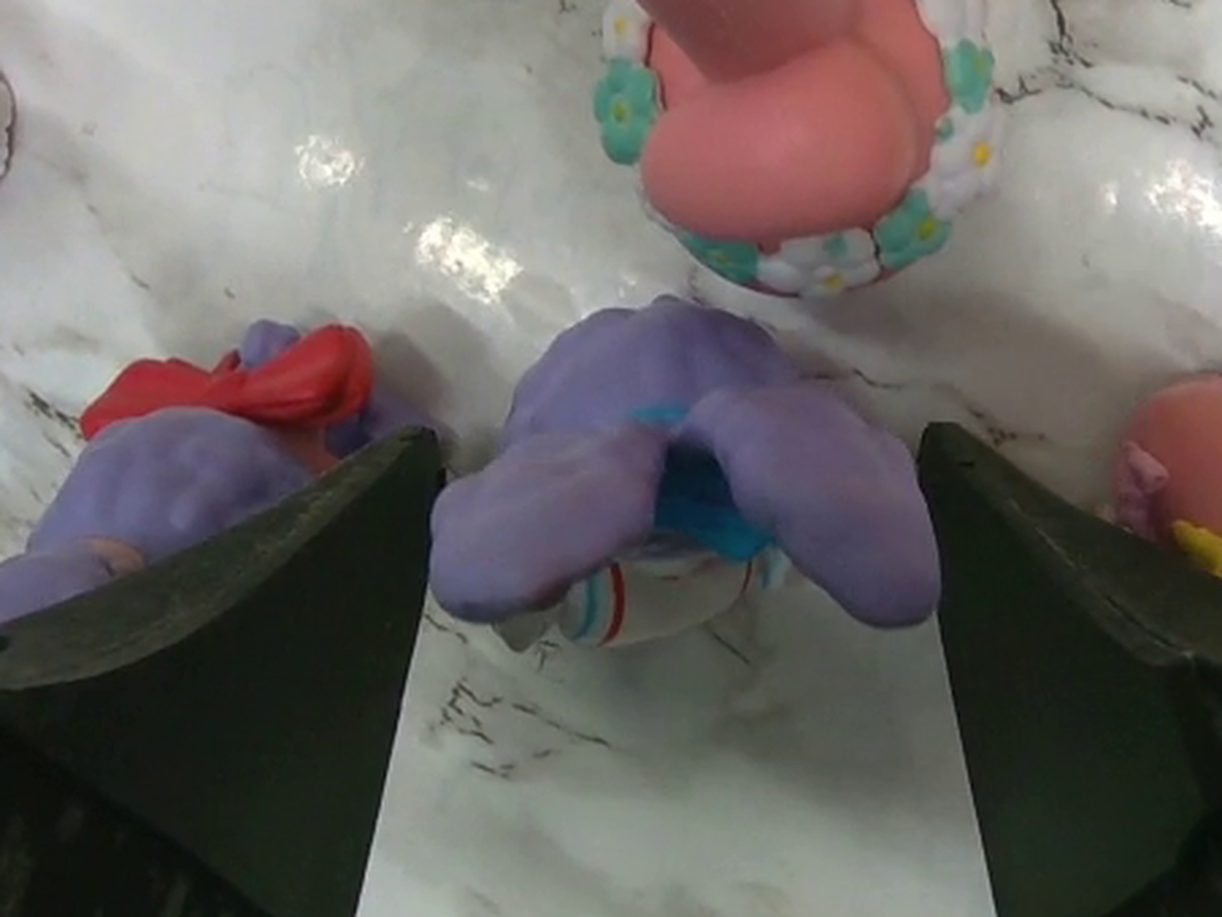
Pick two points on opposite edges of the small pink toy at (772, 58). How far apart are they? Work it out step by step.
Real span ≈ 3.7 cm
Edges: (603, 49), (992, 70)
Span in the image = √((992 - 603)² + (70 - 49)²) = 390 px
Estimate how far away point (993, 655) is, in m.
0.111
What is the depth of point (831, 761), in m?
0.161
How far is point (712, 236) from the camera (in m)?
0.099
